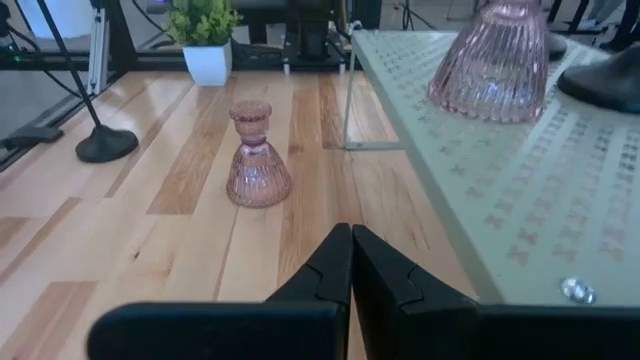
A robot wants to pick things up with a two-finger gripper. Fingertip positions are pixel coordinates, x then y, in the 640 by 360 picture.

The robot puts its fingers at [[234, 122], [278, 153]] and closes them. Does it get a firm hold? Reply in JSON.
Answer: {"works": true}

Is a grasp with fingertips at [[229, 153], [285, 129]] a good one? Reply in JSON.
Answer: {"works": true}

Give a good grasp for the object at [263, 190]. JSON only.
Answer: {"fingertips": [[222, 145], [285, 139]]}

